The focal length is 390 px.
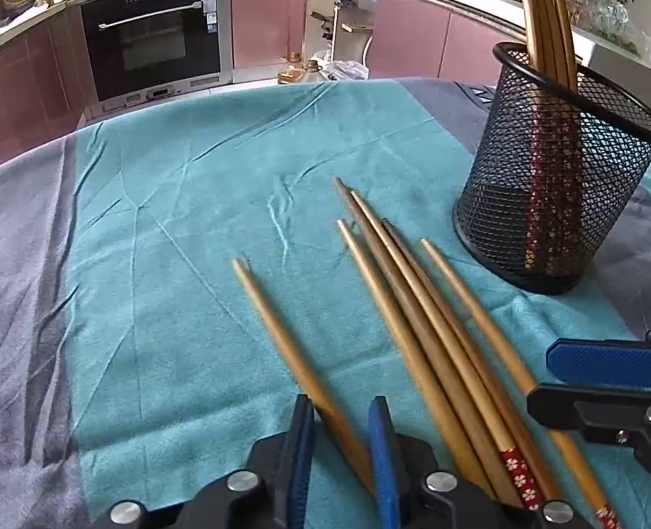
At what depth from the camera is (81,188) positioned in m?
0.20

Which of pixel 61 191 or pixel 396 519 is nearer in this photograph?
pixel 396 519

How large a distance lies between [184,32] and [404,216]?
2145mm

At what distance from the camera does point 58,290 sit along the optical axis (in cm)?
14.8

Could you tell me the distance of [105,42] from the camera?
5.130ft

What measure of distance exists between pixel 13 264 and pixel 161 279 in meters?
0.10

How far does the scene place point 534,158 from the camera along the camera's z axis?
0.429 ft

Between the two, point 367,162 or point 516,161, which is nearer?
point 516,161

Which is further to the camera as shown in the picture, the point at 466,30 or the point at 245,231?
the point at 466,30

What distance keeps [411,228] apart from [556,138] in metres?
0.09

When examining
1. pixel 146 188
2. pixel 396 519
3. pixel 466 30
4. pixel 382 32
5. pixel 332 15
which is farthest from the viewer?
pixel 332 15

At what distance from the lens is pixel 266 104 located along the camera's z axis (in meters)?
0.26

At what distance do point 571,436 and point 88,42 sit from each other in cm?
233.1

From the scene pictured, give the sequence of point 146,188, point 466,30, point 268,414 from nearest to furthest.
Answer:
point 268,414 < point 146,188 < point 466,30

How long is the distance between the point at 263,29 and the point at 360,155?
2.13 m

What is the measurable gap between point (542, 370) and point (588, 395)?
0.04 meters

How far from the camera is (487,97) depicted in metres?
0.31

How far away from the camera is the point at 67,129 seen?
150.4 cm

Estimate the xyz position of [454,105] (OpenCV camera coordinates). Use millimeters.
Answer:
(101, -129, 278)

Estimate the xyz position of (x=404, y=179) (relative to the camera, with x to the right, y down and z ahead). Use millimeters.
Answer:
(45, -49, 214)

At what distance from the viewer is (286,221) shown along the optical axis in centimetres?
18.4

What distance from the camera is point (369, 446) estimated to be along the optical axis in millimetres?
110

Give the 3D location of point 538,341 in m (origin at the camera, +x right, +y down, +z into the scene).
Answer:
(0.091, 0.031, 0.144)
